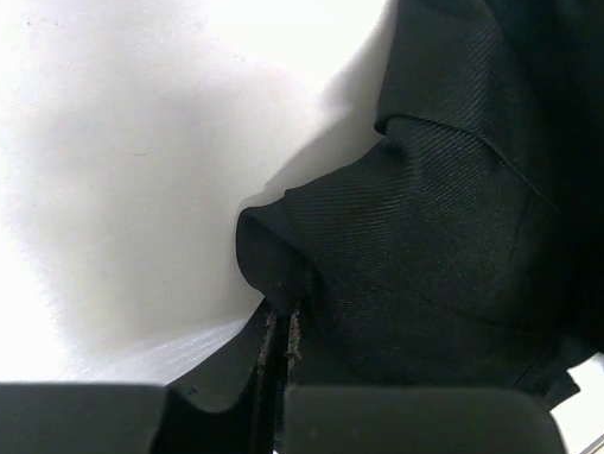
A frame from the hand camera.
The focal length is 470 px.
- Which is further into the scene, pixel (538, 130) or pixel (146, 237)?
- Pixel (538, 130) lies farther out.
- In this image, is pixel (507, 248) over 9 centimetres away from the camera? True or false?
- True
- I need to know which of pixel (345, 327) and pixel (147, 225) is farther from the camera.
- Pixel (345, 327), by depth.
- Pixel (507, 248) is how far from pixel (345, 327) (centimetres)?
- 6.2 centimetres
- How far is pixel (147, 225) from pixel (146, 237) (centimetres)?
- The distance is about 0.3 centimetres.
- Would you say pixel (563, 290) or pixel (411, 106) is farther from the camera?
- Pixel (563, 290) is deeper.
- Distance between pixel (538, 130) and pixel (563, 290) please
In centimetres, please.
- Approximately 6.4 centimetres.
